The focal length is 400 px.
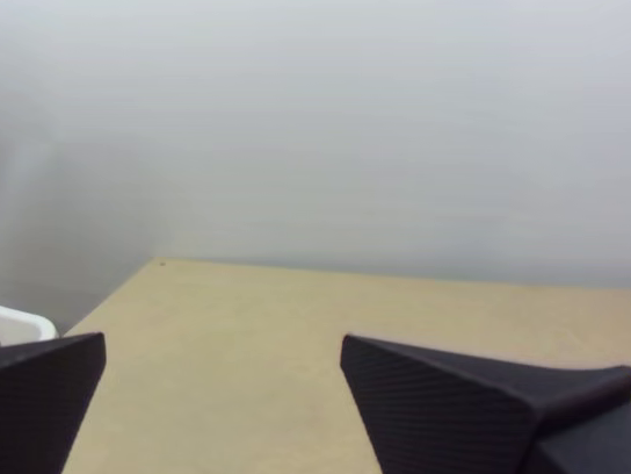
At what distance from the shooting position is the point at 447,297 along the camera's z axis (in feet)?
1.52

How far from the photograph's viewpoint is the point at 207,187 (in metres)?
0.56

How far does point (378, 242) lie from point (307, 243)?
10.5 cm

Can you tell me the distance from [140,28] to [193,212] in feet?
0.95

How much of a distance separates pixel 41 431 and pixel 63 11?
0.66 meters

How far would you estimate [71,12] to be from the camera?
469mm

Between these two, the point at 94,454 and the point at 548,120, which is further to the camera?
the point at 548,120

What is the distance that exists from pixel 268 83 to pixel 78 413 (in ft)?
1.69

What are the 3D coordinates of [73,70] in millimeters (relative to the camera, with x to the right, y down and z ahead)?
(-360, -267, 499)

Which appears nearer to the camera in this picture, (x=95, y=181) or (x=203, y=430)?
(x=203, y=430)

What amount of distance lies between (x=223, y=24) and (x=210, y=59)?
55mm

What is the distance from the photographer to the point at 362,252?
1.939 ft

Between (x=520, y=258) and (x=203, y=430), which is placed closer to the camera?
(x=203, y=430)

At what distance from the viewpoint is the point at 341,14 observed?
50.0 centimetres

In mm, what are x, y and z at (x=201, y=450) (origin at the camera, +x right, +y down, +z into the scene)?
(-65, 132, 215)

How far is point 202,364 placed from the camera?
0.30 m

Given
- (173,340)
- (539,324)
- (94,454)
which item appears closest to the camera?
(94,454)

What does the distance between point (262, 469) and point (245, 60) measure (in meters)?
0.49

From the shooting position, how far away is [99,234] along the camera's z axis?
57.5 cm

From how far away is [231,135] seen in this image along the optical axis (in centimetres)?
54.2

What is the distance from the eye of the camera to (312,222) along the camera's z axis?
579mm

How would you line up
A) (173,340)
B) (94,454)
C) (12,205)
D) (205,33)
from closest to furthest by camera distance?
1. (94,454)
2. (173,340)
3. (205,33)
4. (12,205)

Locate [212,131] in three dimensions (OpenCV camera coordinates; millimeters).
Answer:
(-141, -150, 539)
